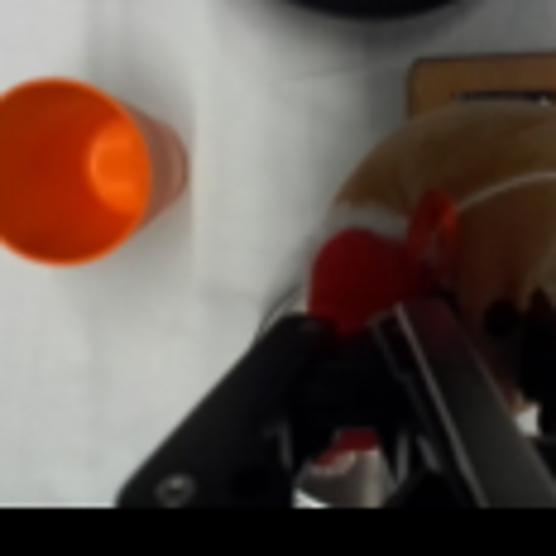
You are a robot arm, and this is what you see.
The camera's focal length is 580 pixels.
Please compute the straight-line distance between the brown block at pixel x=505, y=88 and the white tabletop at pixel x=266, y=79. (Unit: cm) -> 13
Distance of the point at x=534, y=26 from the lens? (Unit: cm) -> 28
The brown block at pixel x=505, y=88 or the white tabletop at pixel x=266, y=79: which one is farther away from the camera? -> white tabletop
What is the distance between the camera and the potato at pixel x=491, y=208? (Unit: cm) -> 13
